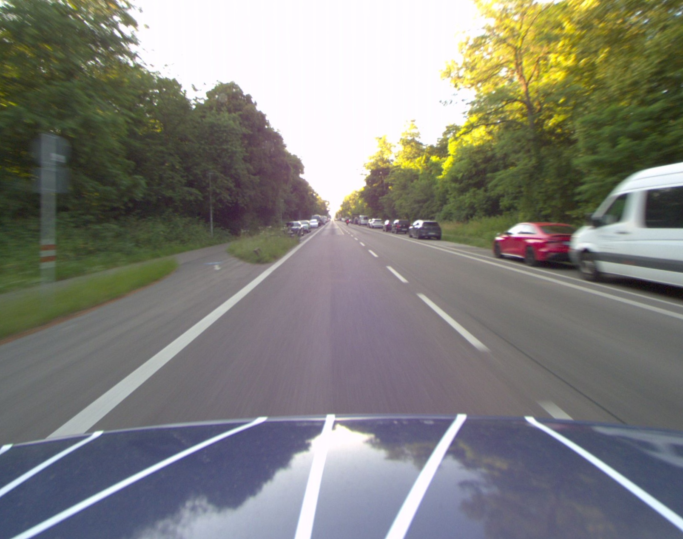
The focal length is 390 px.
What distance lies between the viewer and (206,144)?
1218 inches

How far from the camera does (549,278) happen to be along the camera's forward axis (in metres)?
10.7

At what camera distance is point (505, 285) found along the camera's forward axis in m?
9.68

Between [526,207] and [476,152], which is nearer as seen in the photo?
[526,207]

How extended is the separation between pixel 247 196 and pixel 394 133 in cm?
4665

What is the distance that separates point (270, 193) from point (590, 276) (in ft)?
100

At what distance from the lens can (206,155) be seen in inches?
1241

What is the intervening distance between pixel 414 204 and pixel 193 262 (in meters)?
44.1

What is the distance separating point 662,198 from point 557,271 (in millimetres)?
5163

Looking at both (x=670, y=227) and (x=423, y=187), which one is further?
(x=423, y=187)

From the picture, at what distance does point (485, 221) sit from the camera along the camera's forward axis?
33741 mm

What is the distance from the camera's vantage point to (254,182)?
110 ft

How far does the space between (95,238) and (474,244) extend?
19.4 meters

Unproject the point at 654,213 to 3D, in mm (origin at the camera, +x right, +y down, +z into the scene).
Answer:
(6136, -1138, 7714)

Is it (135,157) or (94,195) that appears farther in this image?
(135,157)

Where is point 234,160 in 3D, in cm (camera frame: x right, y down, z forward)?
(-865, -877, 2997)

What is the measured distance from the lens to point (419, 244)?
78.1 ft

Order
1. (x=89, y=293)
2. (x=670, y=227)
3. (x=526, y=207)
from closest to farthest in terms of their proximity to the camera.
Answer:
(x=670, y=227), (x=89, y=293), (x=526, y=207)

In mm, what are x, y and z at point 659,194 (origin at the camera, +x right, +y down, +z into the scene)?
(6085, -1472, 7498)

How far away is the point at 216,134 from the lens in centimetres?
2908

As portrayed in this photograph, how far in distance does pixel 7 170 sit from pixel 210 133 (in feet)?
51.7

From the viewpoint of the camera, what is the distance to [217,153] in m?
28.8

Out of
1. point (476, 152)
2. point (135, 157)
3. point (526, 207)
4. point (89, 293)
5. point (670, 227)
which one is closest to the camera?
point (670, 227)
